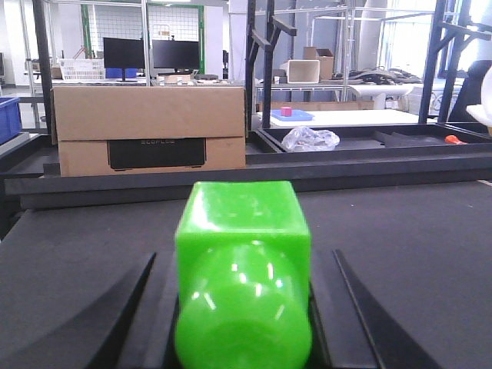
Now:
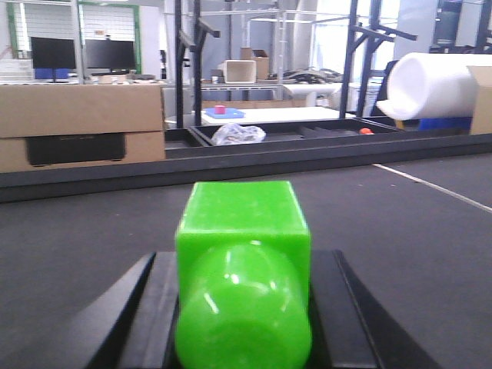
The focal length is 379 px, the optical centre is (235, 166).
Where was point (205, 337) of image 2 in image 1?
moved
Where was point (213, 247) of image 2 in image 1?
moved
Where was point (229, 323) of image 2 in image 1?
moved
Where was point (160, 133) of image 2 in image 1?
[241, 139]
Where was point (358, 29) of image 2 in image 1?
[446, 25]
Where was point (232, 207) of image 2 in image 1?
moved
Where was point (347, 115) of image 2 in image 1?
[428, 120]
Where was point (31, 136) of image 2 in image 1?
[113, 139]
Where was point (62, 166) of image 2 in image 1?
[142, 171]
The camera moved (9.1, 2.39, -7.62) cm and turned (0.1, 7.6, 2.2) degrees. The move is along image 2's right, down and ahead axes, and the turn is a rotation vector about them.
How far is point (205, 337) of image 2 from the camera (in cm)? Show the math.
Same point in image 1: it moved, so can't triangulate
Depth by eye ≈ 7.7 cm
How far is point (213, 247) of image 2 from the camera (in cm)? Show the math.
Same point in image 1: it moved, so can't triangulate
Depth by eye ≈ 8.8 cm
